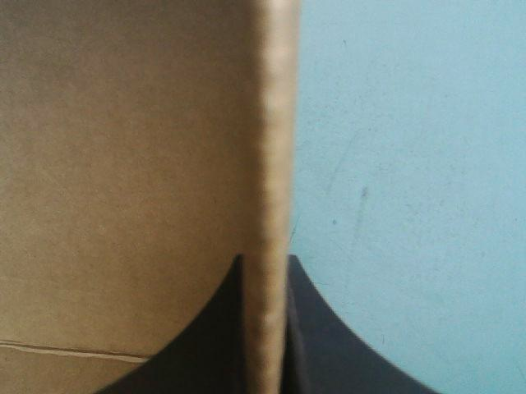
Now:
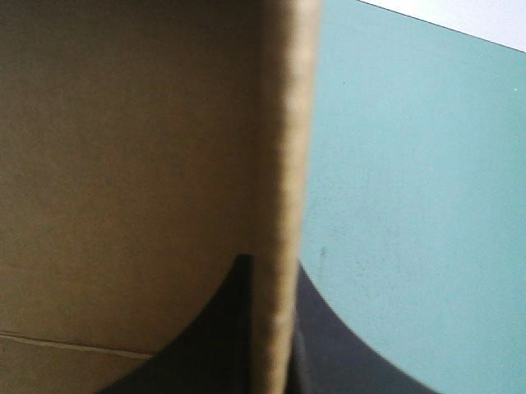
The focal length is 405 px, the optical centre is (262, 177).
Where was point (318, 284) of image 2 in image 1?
[357, 229]
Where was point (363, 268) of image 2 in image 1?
[415, 211]
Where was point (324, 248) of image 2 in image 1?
[366, 188]
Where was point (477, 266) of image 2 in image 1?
out of view
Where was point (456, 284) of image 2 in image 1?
out of view
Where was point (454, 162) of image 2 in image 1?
out of view
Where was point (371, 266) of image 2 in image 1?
[426, 209]
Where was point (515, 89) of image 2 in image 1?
out of view
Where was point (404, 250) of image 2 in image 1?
[472, 190]
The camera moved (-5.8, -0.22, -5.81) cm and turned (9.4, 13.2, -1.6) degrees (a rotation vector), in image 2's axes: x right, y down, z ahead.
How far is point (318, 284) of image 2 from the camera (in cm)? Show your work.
In image 1: (357, 229)
Lens distortion: small
Without the rotation = (357, 229) rotated by (-9.4, -13.2, 1.6) degrees = (261, 298)
Parallax in x = 261 - 318 = -57 px
Pixels from centre = 261 - 262 = -1 px
Depth = (focal length * move right - pixels from centre * move ahead) / parallax = (405 * (-5.8) - (-1) * (-5.81)) / (-57) = (-2349 - 5.81) / (-57) = -2354.81 / (-57) = 41.3 cm
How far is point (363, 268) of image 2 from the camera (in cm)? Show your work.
In image 1: (415, 211)
Lens distortion: small
Without the rotation = (415, 211) rotated by (-9.4, -13.2, 1.6) degrees = (316, 279)
Parallax in x = 316 - 363 = -47 px
Pixels from centre = 316 - 262 = 54 px
Depth = (focal length * move right - pixels from centre * move ahead) / parallax = (405 * (-5.8) - 54 * (-5.81)) / (-47) = (-2349 - (-313.74)) / (-47) = -2035.26 / (-47) = 43.3 cm
